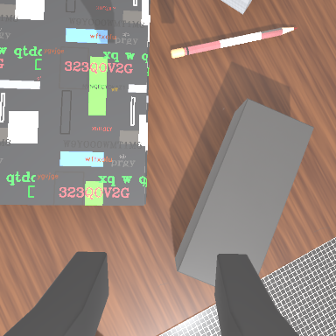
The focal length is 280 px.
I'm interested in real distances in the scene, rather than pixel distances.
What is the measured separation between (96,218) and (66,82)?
11.2 cm

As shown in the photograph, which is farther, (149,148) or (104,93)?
(149,148)

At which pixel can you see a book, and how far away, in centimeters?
(54, 101), 22.3 centimeters

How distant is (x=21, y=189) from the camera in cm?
21.7

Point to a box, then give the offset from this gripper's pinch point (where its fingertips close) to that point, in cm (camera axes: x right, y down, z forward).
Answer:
[244, 191], offset (5.9, -1.7, 11.4)

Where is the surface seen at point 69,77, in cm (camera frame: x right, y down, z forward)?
(-7.7, -7.1, 22.5)

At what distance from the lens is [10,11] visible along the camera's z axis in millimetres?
228

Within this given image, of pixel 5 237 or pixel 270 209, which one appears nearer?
pixel 270 209

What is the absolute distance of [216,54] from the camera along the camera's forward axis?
0.838ft

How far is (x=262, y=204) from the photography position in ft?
0.672

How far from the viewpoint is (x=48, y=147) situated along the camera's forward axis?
0.220 meters

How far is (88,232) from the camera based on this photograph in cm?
24.1

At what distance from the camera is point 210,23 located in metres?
0.258

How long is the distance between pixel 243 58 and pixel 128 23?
0.107m

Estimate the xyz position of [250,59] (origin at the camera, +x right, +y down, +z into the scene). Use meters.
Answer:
(0.076, -0.100, 0.256)

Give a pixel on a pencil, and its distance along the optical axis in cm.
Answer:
(229, 42), 25.0 cm

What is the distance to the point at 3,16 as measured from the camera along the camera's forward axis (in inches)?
8.98

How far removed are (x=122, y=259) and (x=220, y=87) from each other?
0.572 feet
